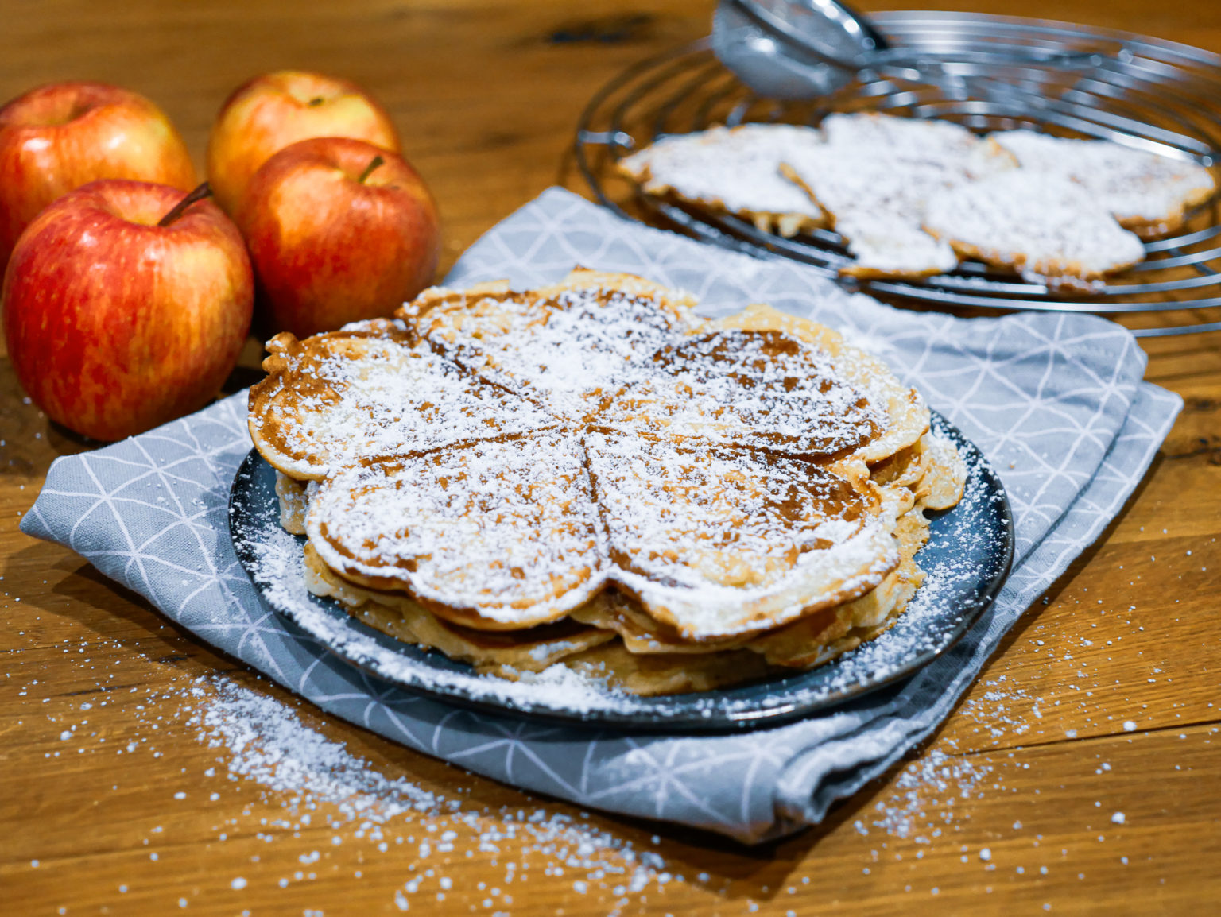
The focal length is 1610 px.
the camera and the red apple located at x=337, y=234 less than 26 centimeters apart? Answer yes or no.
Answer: no
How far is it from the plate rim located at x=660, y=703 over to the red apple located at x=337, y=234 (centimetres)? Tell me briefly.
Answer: 25.8 centimeters
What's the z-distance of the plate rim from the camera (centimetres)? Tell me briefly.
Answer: It's about 44.6 centimeters away.
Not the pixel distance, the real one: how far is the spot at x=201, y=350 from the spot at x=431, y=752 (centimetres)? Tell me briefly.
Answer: I'd say 19.9 centimeters.
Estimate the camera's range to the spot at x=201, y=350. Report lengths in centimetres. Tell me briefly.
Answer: Around 58.6 centimeters.
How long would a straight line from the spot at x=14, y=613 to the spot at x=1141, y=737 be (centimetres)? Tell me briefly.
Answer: approx 35.5 centimeters
